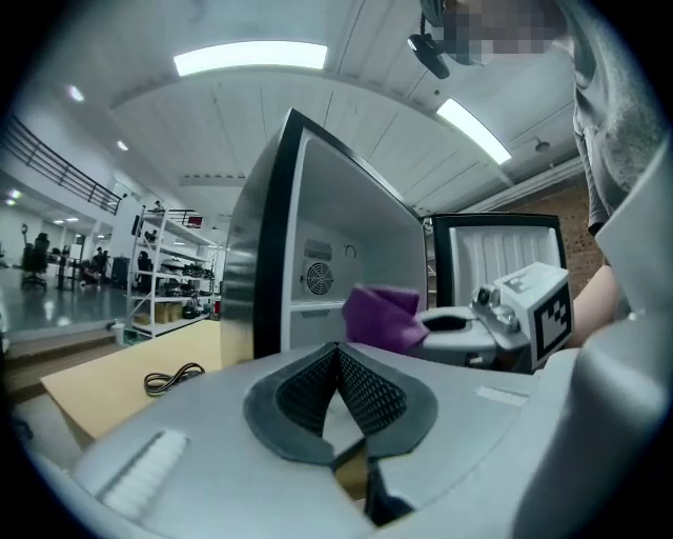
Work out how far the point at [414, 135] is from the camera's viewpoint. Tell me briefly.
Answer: Measured from the camera, the point at [414, 135] is 148.8 cm away.
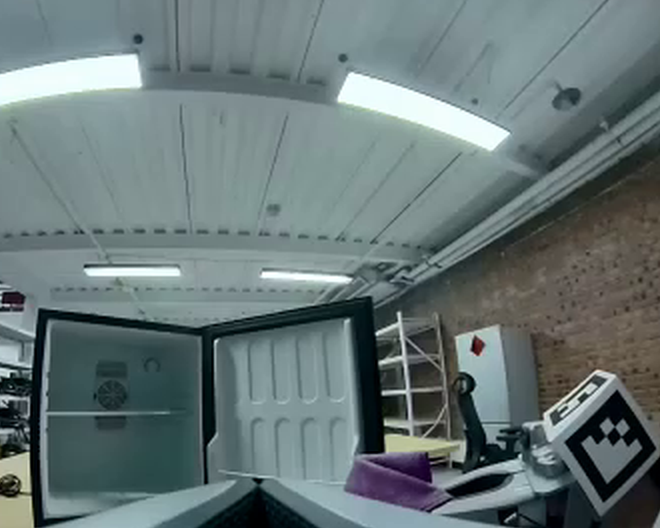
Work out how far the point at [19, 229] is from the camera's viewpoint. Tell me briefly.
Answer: Measured from the camera, the point at [19, 229] is 229.4 cm away.
